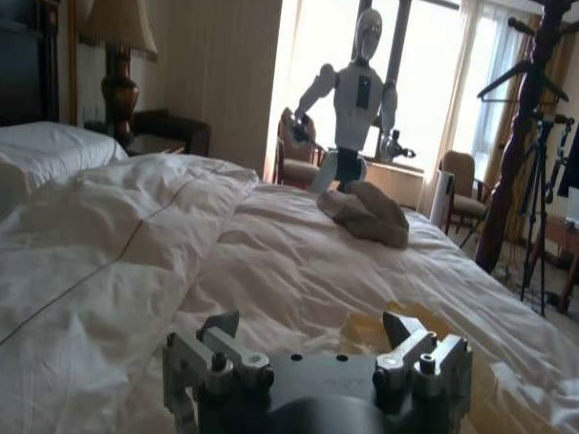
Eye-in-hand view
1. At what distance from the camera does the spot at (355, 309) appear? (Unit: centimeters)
80.4 cm.
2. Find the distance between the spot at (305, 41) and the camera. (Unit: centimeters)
432.4 cm.
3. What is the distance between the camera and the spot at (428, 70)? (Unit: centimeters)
451.0 cm.
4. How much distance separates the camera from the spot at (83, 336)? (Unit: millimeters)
500 mm.
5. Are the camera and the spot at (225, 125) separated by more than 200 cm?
Yes.
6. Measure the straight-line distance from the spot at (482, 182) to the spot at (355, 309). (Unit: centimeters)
466.2 cm.
